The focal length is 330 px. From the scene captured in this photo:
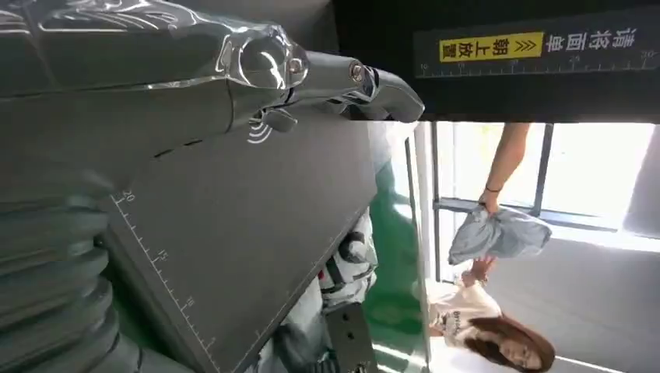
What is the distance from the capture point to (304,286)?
305 mm

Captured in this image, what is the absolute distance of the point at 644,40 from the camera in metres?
0.189

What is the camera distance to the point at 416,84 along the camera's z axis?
266 mm
